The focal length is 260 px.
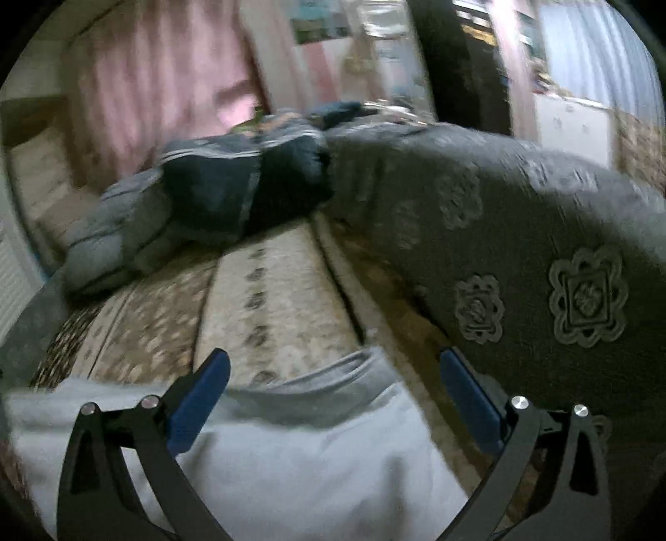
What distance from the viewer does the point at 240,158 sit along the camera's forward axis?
713 mm

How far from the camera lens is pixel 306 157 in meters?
0.711

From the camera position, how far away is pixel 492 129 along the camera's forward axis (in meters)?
1.634

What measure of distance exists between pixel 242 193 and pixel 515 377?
2.464 feet

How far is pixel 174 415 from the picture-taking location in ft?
0.203

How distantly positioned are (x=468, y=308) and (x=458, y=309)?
0.018 metres

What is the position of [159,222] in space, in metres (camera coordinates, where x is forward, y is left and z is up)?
(0.761, 0.623, 0.188)

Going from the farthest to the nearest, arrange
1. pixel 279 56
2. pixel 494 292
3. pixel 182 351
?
pixel 279 56 → pixel 182 351 → pixel 494 292

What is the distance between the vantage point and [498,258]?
0.207 metres

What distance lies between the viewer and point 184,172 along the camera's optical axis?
2.180 feet

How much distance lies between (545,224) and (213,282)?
651mm

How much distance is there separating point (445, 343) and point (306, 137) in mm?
709

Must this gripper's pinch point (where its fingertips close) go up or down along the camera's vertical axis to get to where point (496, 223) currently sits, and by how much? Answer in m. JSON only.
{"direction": "up", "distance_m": 0.085}

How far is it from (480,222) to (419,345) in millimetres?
163

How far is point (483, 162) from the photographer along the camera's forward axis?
0.219m

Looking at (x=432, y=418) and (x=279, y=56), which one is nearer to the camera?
(x=432, y=418)

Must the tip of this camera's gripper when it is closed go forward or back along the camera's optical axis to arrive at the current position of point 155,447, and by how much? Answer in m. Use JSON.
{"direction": "back", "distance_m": 0.085}

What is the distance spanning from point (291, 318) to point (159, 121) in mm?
1691

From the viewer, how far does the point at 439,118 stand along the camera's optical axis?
168.4 cm

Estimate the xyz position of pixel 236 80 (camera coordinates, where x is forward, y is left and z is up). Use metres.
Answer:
(1.317, 0.664, 1.342)

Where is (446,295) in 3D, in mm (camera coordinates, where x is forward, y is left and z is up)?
(291, -138, -25)

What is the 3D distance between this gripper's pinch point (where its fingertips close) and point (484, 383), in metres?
0.076

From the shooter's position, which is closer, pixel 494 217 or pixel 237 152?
pixel 494 217

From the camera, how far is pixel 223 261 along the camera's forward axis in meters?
0.685

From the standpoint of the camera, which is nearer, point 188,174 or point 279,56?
point 188,174

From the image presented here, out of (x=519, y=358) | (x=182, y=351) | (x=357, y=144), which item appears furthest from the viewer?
(x=357, y=144)

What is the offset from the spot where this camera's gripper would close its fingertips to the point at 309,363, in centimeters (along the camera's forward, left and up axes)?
(20.9, 3.3, -8.5)
